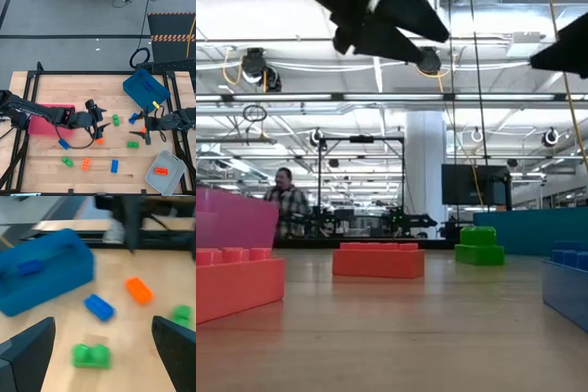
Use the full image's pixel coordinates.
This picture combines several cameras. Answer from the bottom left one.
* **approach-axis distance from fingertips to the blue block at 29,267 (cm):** 38
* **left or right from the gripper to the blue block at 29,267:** left
